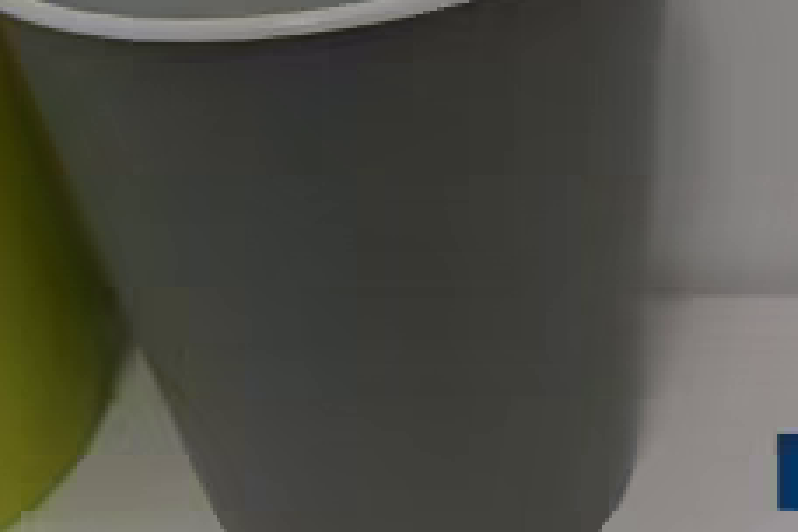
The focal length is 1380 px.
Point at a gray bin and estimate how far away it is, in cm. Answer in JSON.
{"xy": [369, 141], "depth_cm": 33.0}
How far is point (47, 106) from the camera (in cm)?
35.6
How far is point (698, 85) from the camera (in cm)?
53.4
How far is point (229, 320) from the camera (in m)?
0.373
